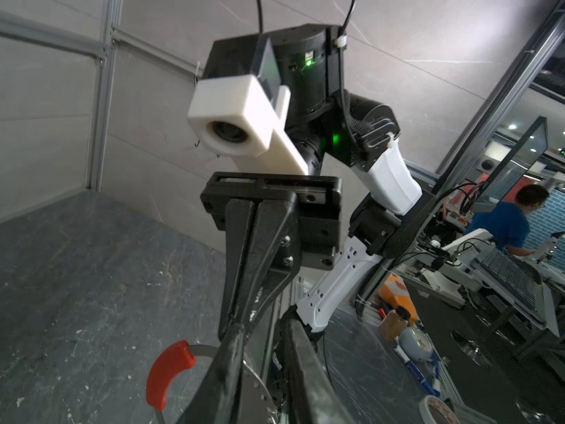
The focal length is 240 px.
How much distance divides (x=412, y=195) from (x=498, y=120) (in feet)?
1.364

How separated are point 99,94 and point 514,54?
1108mm

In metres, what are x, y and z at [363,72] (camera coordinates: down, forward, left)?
(-0.341, 0.622, -0.209)

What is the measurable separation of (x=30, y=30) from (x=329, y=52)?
0.664m

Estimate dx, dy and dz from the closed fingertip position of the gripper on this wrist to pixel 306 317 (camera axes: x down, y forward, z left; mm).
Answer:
(149, 393, -54)

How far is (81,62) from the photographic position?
1.932 feet

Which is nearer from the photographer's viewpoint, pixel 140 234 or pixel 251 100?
pixel 251 100

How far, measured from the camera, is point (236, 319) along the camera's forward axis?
0.414 ft

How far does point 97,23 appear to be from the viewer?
583 millimetres

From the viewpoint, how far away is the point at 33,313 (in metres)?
0.420

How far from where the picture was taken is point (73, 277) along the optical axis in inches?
19.84

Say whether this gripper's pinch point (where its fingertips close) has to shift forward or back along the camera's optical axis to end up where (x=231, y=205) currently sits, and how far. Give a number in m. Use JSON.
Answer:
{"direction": "forward", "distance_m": 0.062}

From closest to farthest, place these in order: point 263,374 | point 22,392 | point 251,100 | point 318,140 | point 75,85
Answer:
point 263,374 → point 251,100 → point 318,140 → point 22,392 → point 75,85

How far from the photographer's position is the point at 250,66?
95 mm

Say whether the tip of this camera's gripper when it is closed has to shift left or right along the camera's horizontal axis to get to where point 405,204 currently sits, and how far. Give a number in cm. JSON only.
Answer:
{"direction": "right", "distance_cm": 20.8}

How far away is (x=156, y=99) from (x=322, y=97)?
26.76 inches

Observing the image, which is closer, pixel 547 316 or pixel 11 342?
pixel 11 342

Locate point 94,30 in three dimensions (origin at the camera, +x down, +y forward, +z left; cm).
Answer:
(-45.9, 58.4, 51.2)

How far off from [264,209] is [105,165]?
2.950 ft

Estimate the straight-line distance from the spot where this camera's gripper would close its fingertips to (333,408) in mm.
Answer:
45

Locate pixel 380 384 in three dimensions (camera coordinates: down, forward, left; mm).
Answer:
(414, 653, -250)

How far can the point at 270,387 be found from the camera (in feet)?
0.221

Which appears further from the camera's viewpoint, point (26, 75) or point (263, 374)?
point (26, 75)

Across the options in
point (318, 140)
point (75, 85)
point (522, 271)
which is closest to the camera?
point (318, 140)

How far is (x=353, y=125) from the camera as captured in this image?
9.12 inches

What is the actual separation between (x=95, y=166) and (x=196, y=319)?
620 millimetres

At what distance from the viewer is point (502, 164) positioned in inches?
20.01
